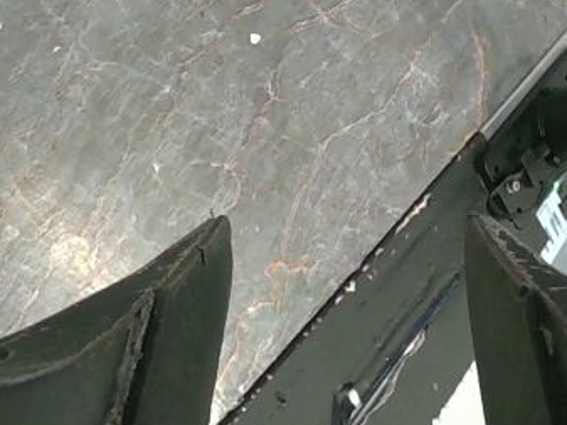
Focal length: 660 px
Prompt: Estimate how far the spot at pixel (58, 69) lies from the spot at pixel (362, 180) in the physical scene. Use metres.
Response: 0.19 m.

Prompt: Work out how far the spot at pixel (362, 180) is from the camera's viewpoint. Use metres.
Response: 0.42 m.

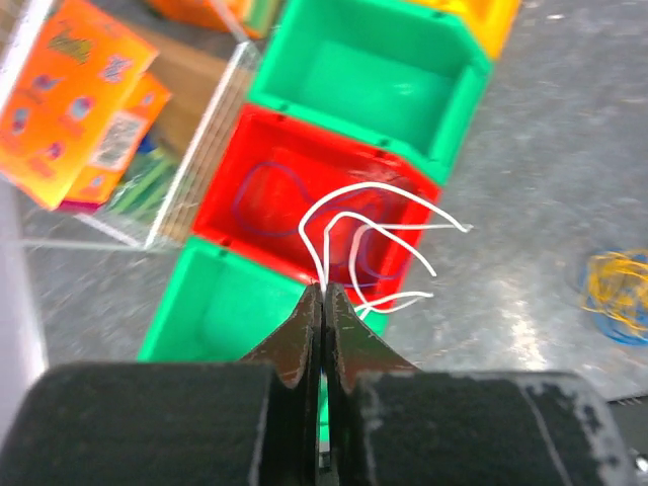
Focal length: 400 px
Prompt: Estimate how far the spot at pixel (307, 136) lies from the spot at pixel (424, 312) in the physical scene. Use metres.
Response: 0.19 m.

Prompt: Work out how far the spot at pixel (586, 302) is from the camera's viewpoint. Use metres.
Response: 0.35 m.

